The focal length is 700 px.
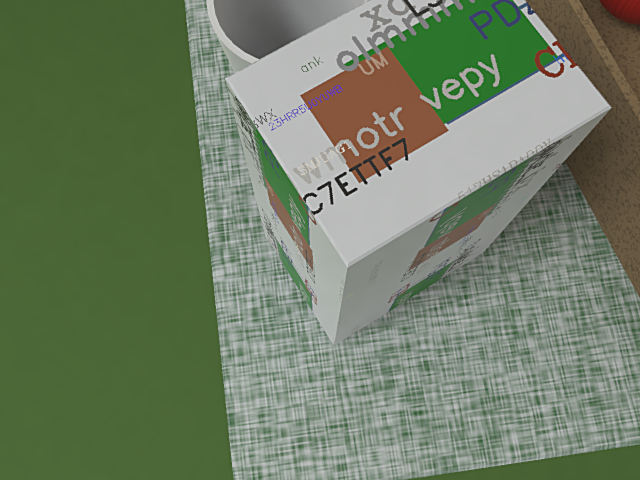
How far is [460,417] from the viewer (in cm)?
33.7

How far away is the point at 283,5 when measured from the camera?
0.346 meters

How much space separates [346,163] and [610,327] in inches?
8.52

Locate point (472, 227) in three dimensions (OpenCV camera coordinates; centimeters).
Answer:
(5.6, -0.5, 25.6)

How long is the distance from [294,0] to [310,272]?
150 millimetres

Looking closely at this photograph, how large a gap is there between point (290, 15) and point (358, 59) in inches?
6.42

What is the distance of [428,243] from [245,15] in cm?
16.8

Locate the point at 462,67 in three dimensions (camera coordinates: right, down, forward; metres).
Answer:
(0.042, -0.050, 0.204)

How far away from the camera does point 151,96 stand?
140.8 centimetres

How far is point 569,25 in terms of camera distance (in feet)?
1.054

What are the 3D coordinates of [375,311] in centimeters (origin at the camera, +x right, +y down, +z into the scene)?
(2.5, 3.2, 31.7)

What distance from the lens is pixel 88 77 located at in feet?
4.657

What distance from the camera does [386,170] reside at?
195 millimetres

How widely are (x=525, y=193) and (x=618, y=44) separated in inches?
7.33

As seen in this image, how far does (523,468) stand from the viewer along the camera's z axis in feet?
3.986

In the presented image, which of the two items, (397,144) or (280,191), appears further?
(280,191)

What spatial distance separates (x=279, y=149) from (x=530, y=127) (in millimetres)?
72

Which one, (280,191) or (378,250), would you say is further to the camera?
(280,191)

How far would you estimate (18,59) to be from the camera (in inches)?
56.31

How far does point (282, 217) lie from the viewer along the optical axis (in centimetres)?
25.7
